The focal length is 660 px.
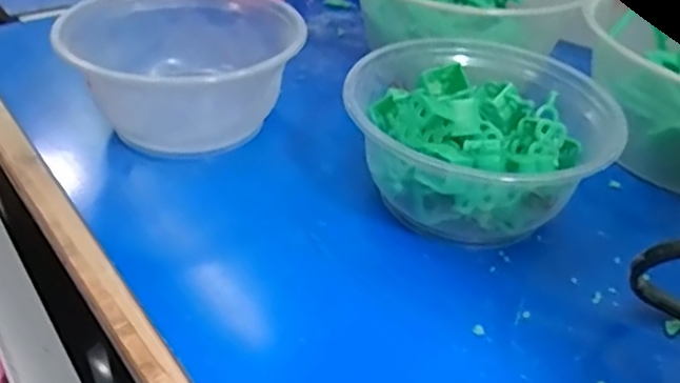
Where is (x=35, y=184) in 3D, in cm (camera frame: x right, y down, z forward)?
(-16.2, -0.4, 34.9)

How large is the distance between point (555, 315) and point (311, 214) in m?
0.127

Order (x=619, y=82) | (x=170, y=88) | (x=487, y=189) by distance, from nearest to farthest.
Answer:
(x=487, y=189) < (x=170, y=88) < (x=619, y=82)

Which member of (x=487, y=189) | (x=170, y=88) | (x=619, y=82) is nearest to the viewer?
(x=487, y=189)

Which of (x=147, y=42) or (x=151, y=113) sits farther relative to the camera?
(x=147, y=42)

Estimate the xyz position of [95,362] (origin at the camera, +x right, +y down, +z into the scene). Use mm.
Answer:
(-368, 257, 988)

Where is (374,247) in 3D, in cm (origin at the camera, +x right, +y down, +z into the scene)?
(1.7, 2.8, 32.5)

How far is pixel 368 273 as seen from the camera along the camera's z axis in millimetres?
310

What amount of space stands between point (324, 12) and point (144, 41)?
18.6 cm

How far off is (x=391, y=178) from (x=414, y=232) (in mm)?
34

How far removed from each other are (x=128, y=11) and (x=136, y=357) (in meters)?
0.230

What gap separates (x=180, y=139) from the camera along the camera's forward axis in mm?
369

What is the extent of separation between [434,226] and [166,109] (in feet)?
0.509

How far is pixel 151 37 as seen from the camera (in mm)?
414

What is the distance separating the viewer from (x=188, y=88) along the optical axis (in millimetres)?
344

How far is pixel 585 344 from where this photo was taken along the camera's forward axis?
282mm

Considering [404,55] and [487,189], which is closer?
[487,189]

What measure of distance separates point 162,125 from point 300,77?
12.7 cm

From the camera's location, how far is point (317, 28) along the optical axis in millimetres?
525

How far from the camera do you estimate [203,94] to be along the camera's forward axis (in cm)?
34.9

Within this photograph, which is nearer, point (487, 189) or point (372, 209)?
point (487, 189)

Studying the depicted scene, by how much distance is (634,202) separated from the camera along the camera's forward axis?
36.9cm

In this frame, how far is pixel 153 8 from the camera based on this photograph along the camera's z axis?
1.348 ft
